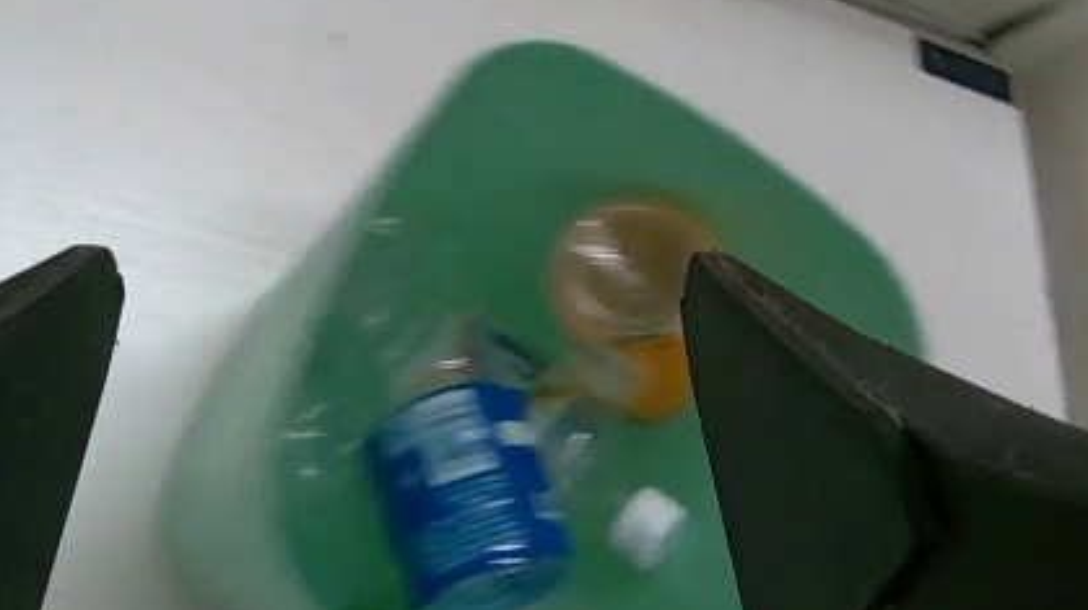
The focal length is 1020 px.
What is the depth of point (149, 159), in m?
0.537
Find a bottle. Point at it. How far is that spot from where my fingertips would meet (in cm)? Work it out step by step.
Where the fingertips would meet: pixel (395, 272), depth ≈ 14.9 cm
Bottle: pixel (471, 510), depth ≈ 35.1 cm
Forward = object depth - fingertip depth = 35.1 - 14.9 = 20.2 cm
Right of the fingertips ≈ 1.9 cm
Down from the fingertips ≈ 10.5 cm
Straight-line distance = sqrt(forward^2 + right^2 + down^2) = sqrt(20.2^2 + 1.9^2 + 10.5^2) = 22.8 cm
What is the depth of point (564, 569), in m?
0.352
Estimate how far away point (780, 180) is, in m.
0.348
